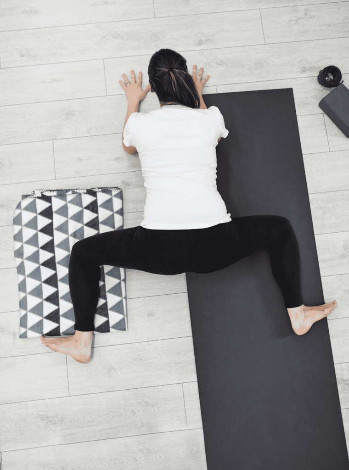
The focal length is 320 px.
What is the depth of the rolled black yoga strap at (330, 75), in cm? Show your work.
Opposite edges: (317, 76), (341, 76)
True size ~ 12.4 cm
Apparent size = 341 - 317 = 24 px
Distance from the camera = focal length * true size / apparent size = 320 * 12.4 / 24 = 165.3 cm
